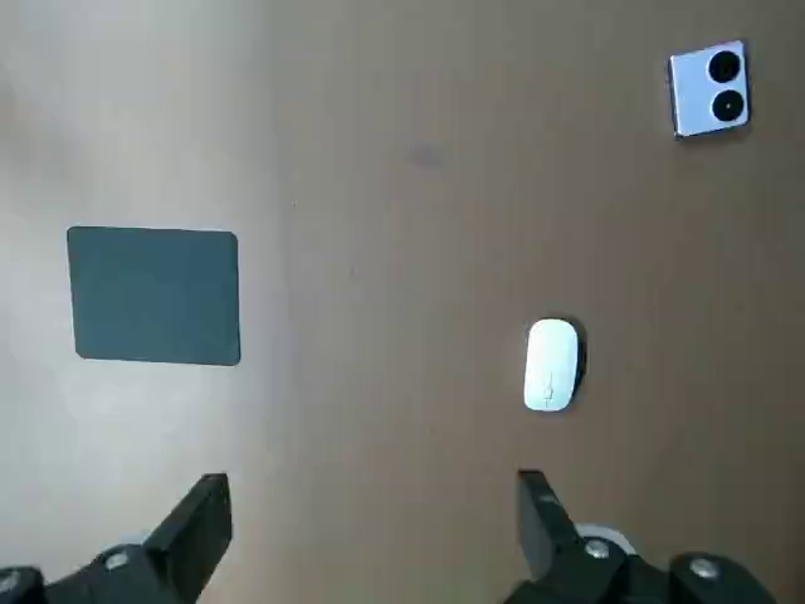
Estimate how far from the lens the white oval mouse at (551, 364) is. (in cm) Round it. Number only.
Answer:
57
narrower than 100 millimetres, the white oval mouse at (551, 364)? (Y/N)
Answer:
Y.
